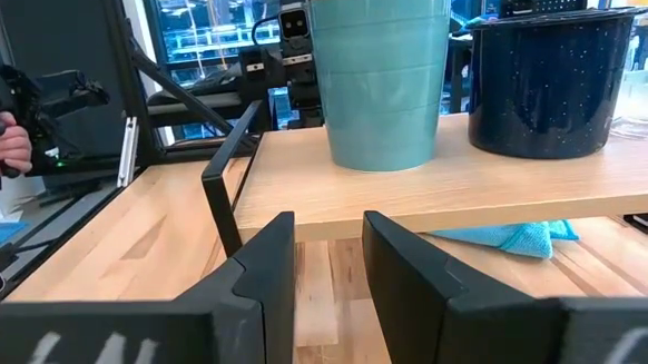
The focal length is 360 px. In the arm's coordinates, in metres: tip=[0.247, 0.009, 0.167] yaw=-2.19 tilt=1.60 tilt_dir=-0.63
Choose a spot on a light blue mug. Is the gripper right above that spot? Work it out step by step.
Light blue mug: at (379, 20)
Spot straight below the gripper: below the picture
Gap right in the picture ≈ 0.041 m
Gap up in the picture ≈ 0.124 m
Picture right, in the arm's axes = (cos(yaw), sin(yaw)) = (cos(-2.19), sin(-2.19)) = (-0.580, -0.814)
Picture up, in the arm's axes = (-sin(yaw), cos(yaw)) = (0.814, -0.580)
Move = gap right * picture right + gap up * picture up = 0.041 * (-0.580, -0.814) + 0.124 * (0.814, -0.580) = (0.077, -0.105) m
New position = tip + move = (0.247, 0.009) + (0.077, -0.105) = (0.324, -0.096) m
Distance to move = sqrt(0.077^2 + (-0.105)^2) = 0.130 m
Lined up (within 0.02 m)? 0.130 >= 0.02, so no
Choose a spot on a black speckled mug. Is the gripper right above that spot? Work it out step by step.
Black speckled mug: at (548, 57)
Spot straight below the gripper: below the picture
Gap right in the picture ≈ 0.142 m
Gap up in the picture ≈ 0.126 m
Picture right, in the arm's axes = (cos(yaw), sin(yaw)) = (cos(-2.19), sin(-2.19)) = (-0.580, -0.814)
Picture up, in the arm's axes = (-sin(yaw), cos(yaw)) = (0.814, -0.580)
Move = gap right * picture right + gap up * picture up = 0.142 * (-0.580, -0.814) + 0.126 * (0.814, -0.580) = (0.020, -0.189) m
New position = tip + move = (0.247, 0.009) + (0.020, -0.189) = (0.267, -0.180) m
Distance to move = sqrt(0.020^2 + (-0.189)^2) = 0.190 m
Lined up (within 0.02 m)? 0.190 >= 0.02, so no
